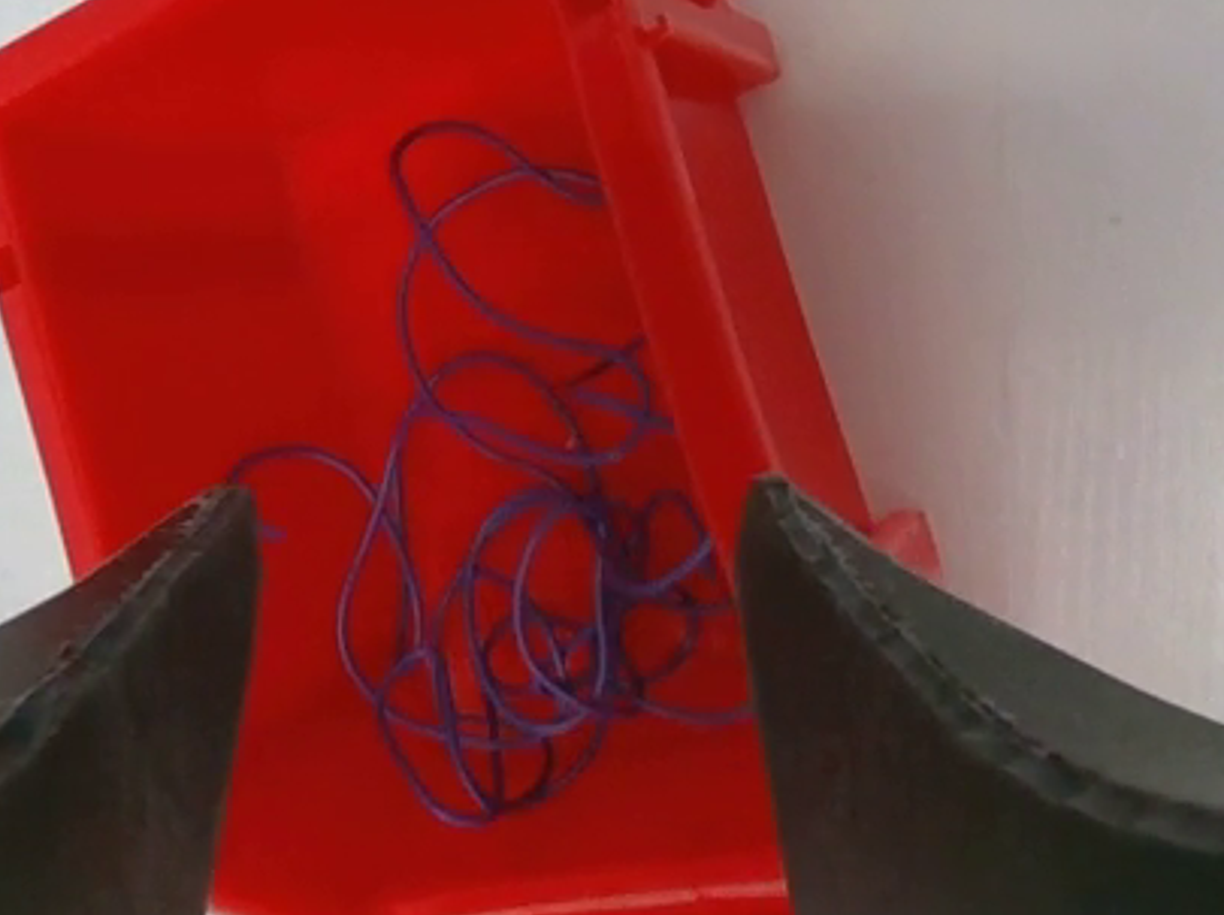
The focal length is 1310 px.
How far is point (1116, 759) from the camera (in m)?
0.071
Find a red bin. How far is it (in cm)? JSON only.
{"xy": [131, 249], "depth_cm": 23.3}
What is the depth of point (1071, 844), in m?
0.062
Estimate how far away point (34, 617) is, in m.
0.102
